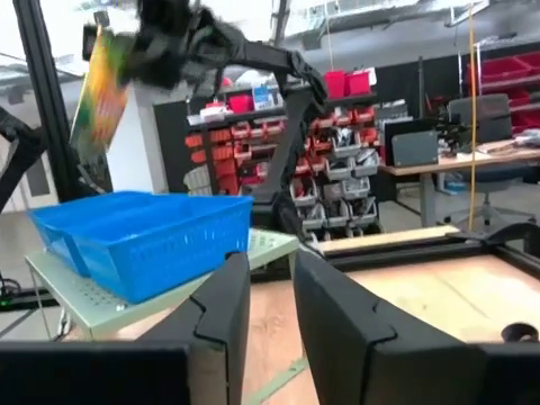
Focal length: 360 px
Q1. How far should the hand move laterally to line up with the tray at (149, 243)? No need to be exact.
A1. Left by 0.08 metres

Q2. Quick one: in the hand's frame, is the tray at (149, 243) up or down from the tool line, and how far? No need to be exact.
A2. Down by 0.07 metres

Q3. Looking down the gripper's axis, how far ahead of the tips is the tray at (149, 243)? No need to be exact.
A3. 0.15 metres

